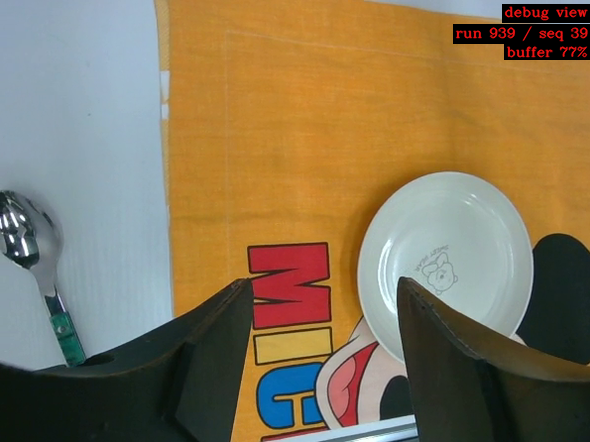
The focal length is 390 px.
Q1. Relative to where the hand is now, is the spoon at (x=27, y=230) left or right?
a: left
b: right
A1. a

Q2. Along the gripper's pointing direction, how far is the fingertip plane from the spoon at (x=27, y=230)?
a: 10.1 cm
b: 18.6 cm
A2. a

